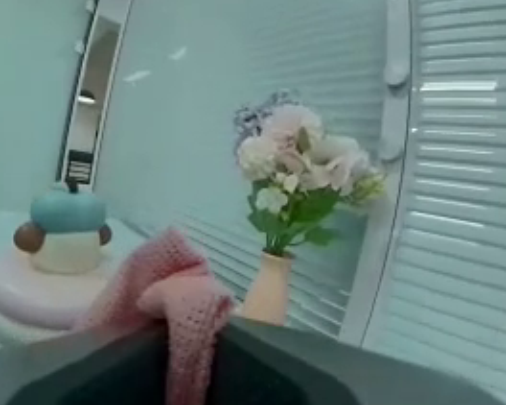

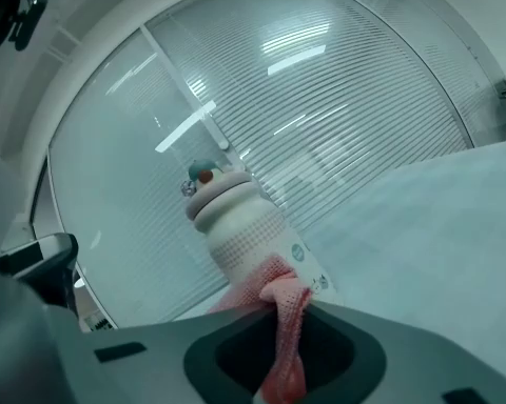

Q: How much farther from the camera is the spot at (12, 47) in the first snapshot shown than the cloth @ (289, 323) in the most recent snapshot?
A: 1.17 meters
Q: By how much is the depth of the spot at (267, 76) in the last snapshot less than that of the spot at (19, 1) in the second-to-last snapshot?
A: 0.68 meters
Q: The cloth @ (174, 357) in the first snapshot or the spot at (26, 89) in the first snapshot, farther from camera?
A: the spot at (26, 89) in the first snapshot
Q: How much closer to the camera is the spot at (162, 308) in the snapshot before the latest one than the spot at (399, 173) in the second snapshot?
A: 0.26 meters
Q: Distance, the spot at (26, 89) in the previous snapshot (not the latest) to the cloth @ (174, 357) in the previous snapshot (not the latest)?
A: 2.07 meters
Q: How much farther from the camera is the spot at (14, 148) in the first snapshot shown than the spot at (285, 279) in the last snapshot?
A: 1.35 meters
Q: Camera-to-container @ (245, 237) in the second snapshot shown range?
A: 0.12 meters
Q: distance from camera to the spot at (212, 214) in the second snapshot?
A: 0.13 meters
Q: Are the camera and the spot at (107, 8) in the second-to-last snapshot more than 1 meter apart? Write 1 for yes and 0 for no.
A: 1
